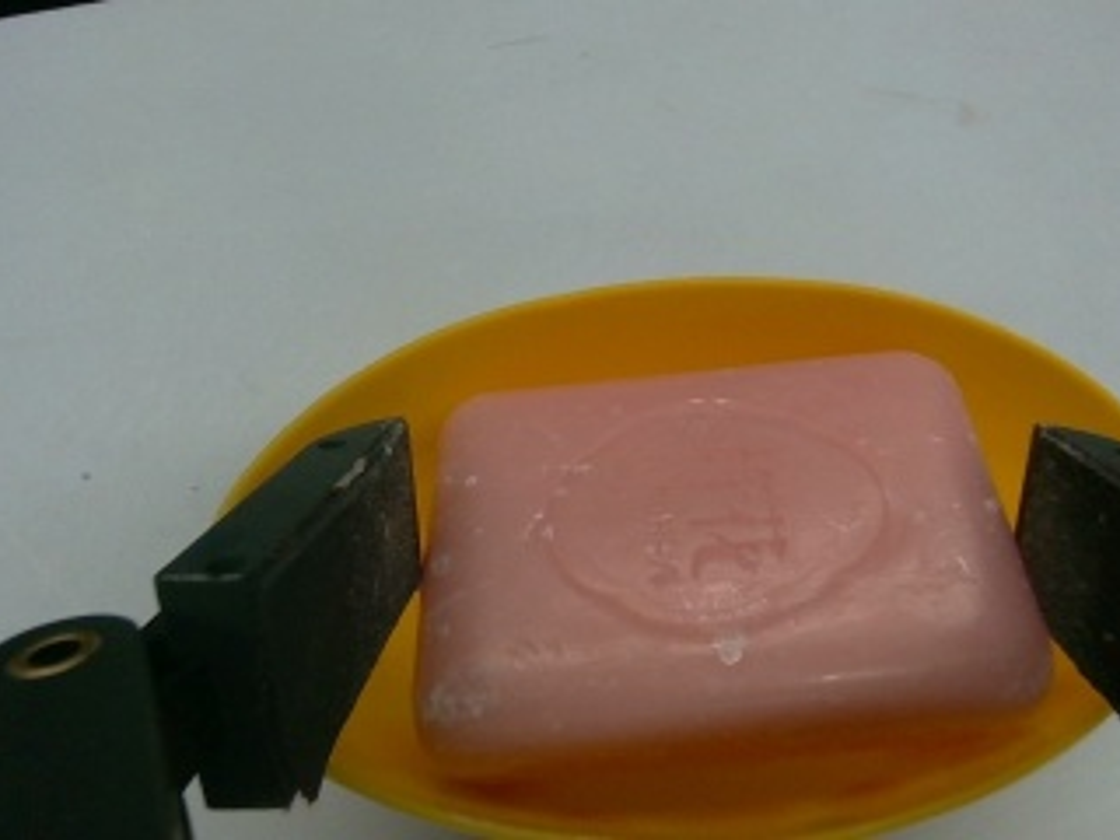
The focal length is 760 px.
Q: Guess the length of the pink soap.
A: approximately 7.1 centimeters
